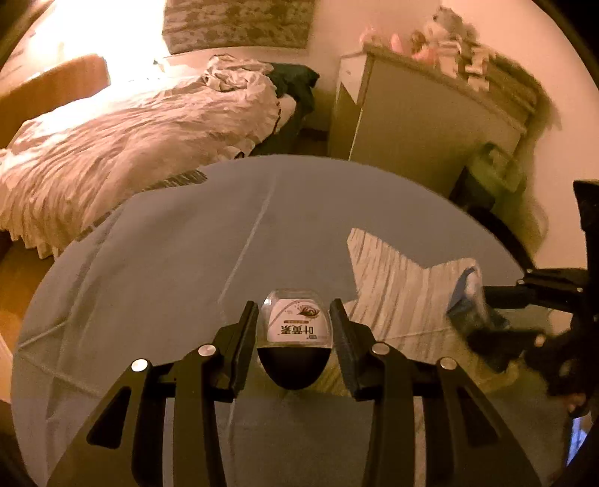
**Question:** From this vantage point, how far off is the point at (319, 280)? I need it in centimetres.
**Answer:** Estimated at 16.2 cm.

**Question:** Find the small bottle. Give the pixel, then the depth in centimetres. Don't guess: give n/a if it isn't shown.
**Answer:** (296, 337), 10.6 cm

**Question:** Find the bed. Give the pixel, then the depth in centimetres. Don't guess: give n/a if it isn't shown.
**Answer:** (131, 131), 42.6 cm

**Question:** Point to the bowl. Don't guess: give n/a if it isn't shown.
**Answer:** n/a

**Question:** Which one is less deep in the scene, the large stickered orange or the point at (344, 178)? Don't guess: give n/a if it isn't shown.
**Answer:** n/a

